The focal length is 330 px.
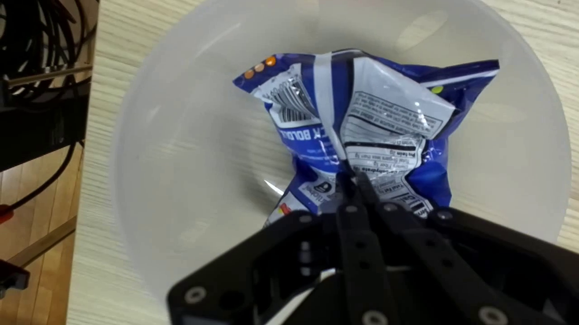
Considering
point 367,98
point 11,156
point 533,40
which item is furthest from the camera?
point 11,156

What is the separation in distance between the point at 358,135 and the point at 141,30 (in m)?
0.156

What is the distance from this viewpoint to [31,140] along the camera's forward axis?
18.14 inches

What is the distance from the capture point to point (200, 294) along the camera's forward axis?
0.085 metres

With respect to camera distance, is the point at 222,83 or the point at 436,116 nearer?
the point at 436,116

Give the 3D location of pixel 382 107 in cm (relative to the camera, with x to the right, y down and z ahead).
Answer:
(4.2, -2.4, 15.6)

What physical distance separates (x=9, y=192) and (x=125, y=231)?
1.291 m

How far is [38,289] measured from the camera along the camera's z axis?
1.239 m

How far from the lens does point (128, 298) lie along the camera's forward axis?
281mm

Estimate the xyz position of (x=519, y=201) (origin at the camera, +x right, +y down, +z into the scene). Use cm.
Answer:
(16.0, 3.0, 23.3)

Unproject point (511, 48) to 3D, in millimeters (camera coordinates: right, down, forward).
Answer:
(135, -68, 203)

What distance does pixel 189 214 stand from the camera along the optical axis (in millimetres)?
216

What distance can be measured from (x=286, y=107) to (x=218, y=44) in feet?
0.272

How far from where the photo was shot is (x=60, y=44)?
15.60 inches

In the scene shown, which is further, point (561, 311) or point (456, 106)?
point (456, 106)

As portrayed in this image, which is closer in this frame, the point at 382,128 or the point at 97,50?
the point at 382,128

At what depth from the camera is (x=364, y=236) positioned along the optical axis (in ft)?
0.326

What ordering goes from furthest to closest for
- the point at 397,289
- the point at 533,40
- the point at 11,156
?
the point at 11,156
the point at 533,40
the point at 397,289

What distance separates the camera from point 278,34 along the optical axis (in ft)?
0.683

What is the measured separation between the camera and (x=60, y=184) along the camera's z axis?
1.090 m

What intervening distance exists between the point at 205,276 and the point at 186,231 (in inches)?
5.03

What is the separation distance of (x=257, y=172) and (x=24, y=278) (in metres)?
0.305

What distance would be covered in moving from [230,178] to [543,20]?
22.0cm
